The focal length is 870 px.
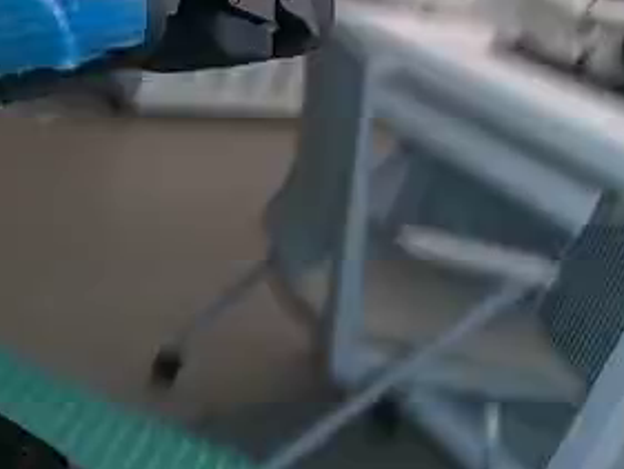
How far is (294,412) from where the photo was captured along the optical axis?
1.529m

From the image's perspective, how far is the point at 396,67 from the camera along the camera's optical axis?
4.943 feet

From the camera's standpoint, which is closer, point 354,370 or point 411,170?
point 354,370

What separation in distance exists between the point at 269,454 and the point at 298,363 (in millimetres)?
300

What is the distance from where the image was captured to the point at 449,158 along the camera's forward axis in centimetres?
141.7

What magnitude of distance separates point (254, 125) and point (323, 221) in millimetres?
1960

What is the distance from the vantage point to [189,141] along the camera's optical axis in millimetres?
2647

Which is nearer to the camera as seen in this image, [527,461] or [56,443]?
[56,443]

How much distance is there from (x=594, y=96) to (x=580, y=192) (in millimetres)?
257

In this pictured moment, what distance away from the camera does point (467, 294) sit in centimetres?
117.5

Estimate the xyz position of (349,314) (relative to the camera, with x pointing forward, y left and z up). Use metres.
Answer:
(1.075, -0.042, -0.095)

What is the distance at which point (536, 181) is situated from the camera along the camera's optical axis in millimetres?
1311

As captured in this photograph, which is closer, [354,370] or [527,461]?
[354,370]

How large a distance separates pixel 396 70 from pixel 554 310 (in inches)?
18.18

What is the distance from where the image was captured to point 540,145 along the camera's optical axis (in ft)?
4.322

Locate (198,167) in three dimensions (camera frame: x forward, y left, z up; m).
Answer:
(2.468, 0.324, 0.190)

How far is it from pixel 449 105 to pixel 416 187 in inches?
5.57

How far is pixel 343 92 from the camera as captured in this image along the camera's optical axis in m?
1.071

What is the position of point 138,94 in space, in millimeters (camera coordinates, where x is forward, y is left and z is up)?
(2712, 548, 445)

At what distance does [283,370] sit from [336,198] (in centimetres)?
62.9

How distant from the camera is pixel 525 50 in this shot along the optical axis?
165.2 cm

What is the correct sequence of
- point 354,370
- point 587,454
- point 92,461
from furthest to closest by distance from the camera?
point 587,454
point 354,370
point 92,461

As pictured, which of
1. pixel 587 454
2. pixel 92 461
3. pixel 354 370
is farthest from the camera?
pixel 587 454
